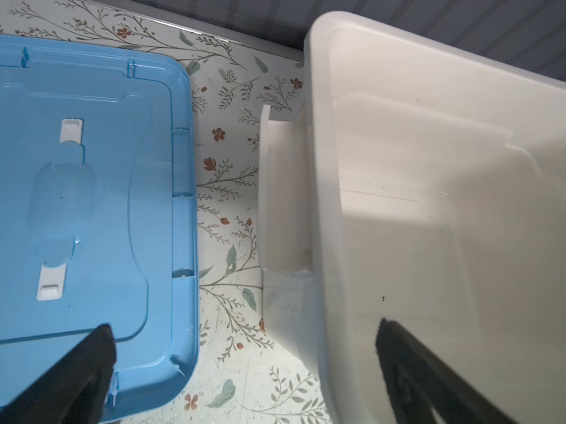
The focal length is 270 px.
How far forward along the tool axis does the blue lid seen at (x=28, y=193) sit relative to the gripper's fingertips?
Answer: Looks like 16.1 centimetres.
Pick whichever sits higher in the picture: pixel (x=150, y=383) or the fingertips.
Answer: In the picture, the fingertips appear higher than pixel (x=150, y=383).
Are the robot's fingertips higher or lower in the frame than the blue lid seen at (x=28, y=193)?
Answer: In the frame, the robot's fingertips appear lower than the blue lid seen at (x=28, y=193).
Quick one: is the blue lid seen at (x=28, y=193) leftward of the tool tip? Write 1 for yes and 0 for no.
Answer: 1
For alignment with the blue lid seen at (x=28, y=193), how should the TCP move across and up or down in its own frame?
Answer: It's 19.9 centimetres to the left and 3.1 centimetres down.
